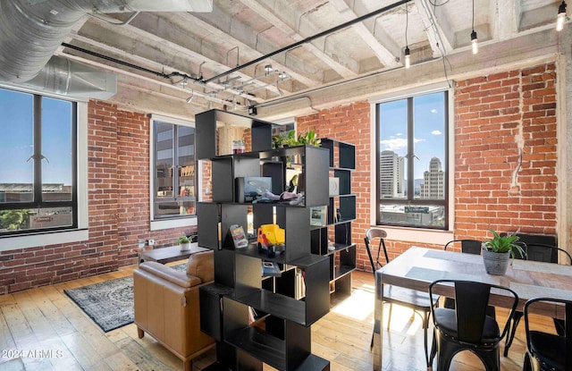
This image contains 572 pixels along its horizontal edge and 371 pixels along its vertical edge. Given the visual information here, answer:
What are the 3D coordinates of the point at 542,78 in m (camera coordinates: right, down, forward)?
(2.96, -1.24, 3.30)

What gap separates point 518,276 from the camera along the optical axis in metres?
2.19

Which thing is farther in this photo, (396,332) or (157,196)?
(157,196)

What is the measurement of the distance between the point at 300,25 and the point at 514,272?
9.86 ft

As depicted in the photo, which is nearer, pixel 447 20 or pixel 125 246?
pixel 447 20

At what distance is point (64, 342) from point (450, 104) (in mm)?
5145

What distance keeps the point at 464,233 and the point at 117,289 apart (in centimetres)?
478

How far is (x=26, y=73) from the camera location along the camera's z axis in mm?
2646

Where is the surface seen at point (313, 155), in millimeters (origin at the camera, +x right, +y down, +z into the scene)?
(179, -193, 1879)

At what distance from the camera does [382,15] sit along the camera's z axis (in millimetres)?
3123

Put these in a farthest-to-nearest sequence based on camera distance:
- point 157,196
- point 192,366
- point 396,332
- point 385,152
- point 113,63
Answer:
point 157,196
point 385,152
point 113,63
point 396,332
point 192,366

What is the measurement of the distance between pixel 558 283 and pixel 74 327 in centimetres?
426

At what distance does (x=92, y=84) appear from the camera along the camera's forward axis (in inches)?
140

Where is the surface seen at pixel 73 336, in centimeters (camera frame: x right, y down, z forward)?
(-205, 146, 277)

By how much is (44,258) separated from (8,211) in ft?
2.62

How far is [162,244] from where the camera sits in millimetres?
5602

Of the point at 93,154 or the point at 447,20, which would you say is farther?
the point at 93,154

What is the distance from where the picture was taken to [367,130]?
463 centimetres

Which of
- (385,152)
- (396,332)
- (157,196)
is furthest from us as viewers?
(157,196)

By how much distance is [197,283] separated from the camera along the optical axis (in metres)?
2.33

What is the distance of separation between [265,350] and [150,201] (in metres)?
4.32

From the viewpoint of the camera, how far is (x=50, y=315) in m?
3.21

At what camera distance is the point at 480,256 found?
283cm
